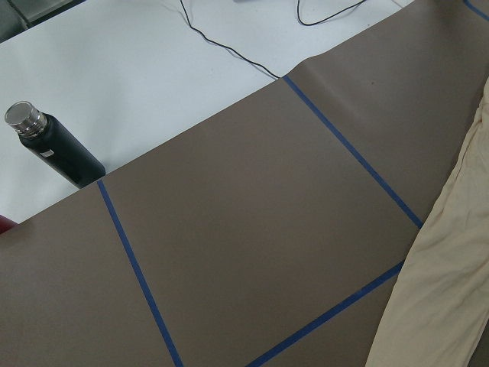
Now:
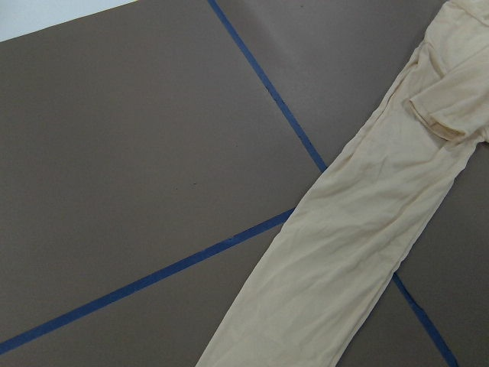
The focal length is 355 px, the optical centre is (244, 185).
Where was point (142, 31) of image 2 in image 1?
[250, 127]
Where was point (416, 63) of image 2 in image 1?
[481, 122]
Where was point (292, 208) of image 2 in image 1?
[402, 261]
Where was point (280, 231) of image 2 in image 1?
[396, 281]
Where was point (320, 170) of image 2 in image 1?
[417, 225]
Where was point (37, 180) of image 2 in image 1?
[204, 260]
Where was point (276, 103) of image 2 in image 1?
[370, 174]
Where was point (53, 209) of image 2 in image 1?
[223, 281]
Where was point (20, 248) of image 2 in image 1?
[207, 314]
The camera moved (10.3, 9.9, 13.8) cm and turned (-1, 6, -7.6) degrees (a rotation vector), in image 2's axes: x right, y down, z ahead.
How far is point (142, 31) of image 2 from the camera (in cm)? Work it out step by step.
Same point in image 1: (250, 127)
Lens distortion: small
Without the rotation = (250, 127) rotated by (1, -6, 7.6) degrees = (221, 119)
Shift in y = 119 - 31 = 88 px
Pixels from centre = 119 - 185 = -66 px
Depth = (focal length * move down - pixels from centre * move ahead) / shift = (355 * 9.9 - (-66) * 13.8) / 88 = (3514.5 - (-910.8)) / 88 = 4425.3 / 88 = 50.3 cm
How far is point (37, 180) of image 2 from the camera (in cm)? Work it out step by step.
Same point in image 1: (204, 260)
Lens distortion: small
Without the rotation = (204, 260) rotated by (1, -6, 7.6) degrees = (157, 246)
Shift in x = 157 - 37 = 120 px
Pixels from centre = 157 - 244 = -87 px
Depth = (focal length * move right - pixels from centre * move ahead) / shift = (355 * 10.3 - (-87) * 13.8) / 120 = (3656.5 - (-1200.6)) / 120 = 4857.1 / 120 = 40.5 cm
